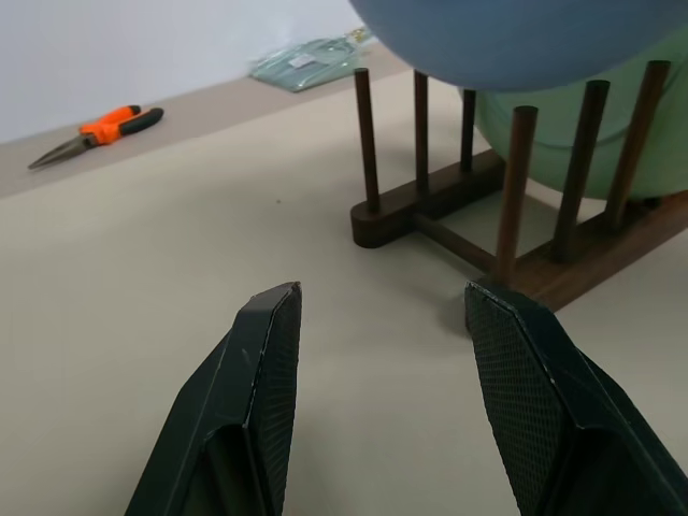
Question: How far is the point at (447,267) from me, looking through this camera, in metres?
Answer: 0.219 m

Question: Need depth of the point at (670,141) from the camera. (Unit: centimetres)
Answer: 17.4 cm

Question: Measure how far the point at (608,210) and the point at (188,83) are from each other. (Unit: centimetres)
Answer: 55.1 cm

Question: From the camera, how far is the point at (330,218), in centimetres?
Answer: 27.0 cm

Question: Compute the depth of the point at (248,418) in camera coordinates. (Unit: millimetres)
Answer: 60 mm

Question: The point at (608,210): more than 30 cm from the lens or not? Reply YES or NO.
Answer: NO

